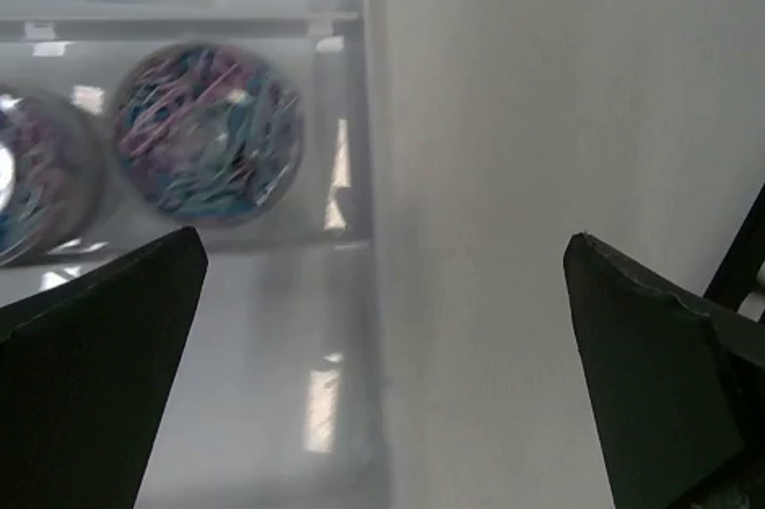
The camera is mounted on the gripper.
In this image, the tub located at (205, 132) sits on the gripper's left.
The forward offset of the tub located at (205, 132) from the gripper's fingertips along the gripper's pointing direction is 54 mm.
